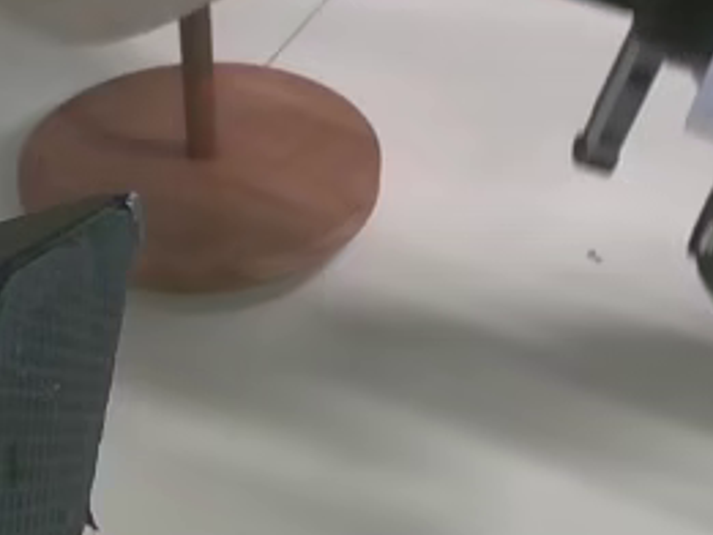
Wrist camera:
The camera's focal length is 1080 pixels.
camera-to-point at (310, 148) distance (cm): 43.5
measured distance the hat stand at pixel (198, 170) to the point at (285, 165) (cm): 3.4
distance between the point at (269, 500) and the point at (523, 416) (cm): 8.6
